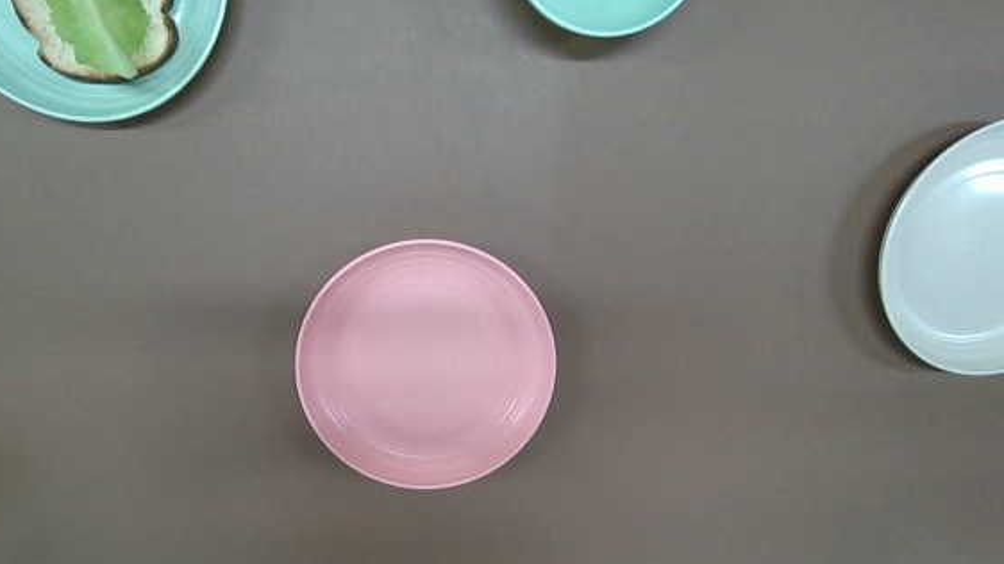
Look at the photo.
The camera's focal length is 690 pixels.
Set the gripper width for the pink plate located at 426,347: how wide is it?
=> 19.8 centimeters
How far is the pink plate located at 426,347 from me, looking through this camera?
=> 54.8 centimeters
